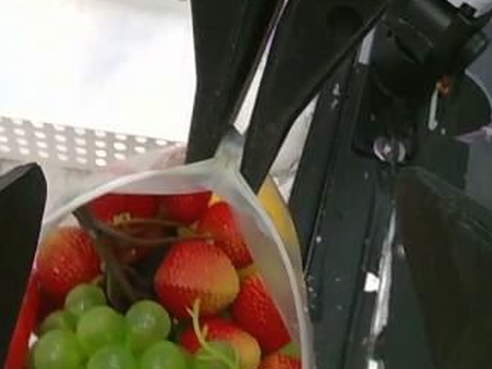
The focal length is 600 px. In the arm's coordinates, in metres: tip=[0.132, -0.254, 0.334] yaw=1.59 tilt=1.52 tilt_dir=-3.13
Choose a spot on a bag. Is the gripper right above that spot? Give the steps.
Bag: pixel (158, 173)
Spot straight below the gripper: (175, 331)
Error right in the image ≈ -0.015 m
Error up in the image ≈ 0.017 m
Image right, in the arm's axes = (cos(yaw), sin(yaw)) = (cos(1.59), sin(1.59)) = (-0.019, 1.000)
Image up, in the arm's axes = (-sin(yaw), cos(yaw)) = (-1.000, -0.019)
Move = error right * image right + error up * image up = -0.015 * (-0.019, 1.000) + 0.017 * (-1.000, -0.019) = (-0.017, -0.015) m
New position = tip + move = (0.132, -0.254) + (-0.017, -0.015) = (0.115, -0.269) m
Length of the move = sqrt((-0.017)^2 + (-0.015)^2) = 0.023 m
Lined up (within 0.02 m)? 0.023 >= 0.02, so no
